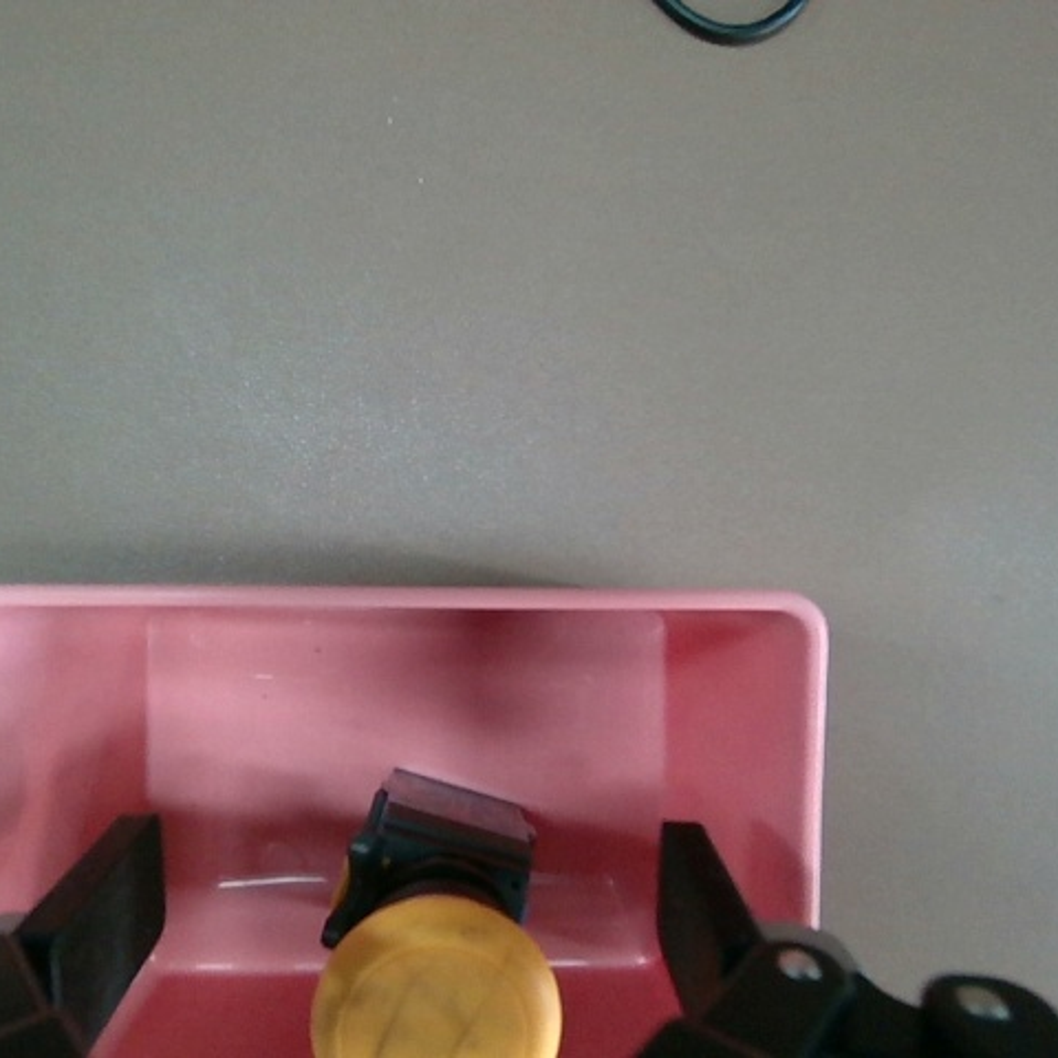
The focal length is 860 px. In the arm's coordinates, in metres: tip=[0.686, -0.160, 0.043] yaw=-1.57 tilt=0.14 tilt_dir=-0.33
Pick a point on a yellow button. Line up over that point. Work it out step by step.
Yellow button: pixel (437, 1006)
Spot straight below the gripper: (418, 842)
Offset right in the picture: about 0.003 m
Offset up in the picture: about -0.013 m
Picture right, in the arm's axes = (cos(yaw), sin(yaw)) = (cos(-1.57), sin(-1.57)) = (0.001, -1.000)
Picture up, in the arm's axes = (-sin(yaw), cos(yaw)) = (1.000, 0.001)
Move = offset right * picture right + offset up * picture up = 0.003 * (0.001, -1.000) + (-0.013) * (1.000, 0.001) = (-0.013, -0.003) m
New position = tip + move = (0.686, -0.160) + (-0.013, -0.003) = (0.673, -0.163) m
Distance to move = sqrt((-0.013)^2 + (-0.003)^2) = 0.013 m
Lined up already (within 0.02 m)? 0.013 < 0.02, so yes
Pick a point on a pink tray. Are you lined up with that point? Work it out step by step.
Pink tray: pixel (382, 602)
Spot straight below the gripper: (418, 842)
Offset right in the picture: about -0.006 m
Offset up in the picture: about 0.047 m
Picture right, in the arm's axes = (cos(yaw), sin(yaw)) = (cos(-1.57), sin(-1.57)) = (0.001, -1.000)
Picture up, in the arm's axes = (-sin(yaw), cos(yaw)) = (1.000, 0.001)
Move = offset right * picture right + offset up * picture up = -0.006 * (0.001, -1.000) + 0.047 * (1.000, 0.001) = (0.047, 0.006) m
New position = tip + move = (0.686, -0.160) + (0.047, 0.006) = (0.733, -0.154) m
Distance to move = sqrt(0.047^2 + 0.006^2) = 0.047 m
Lined up (within 0.02 m)? 0.047 >= 0.02, so no
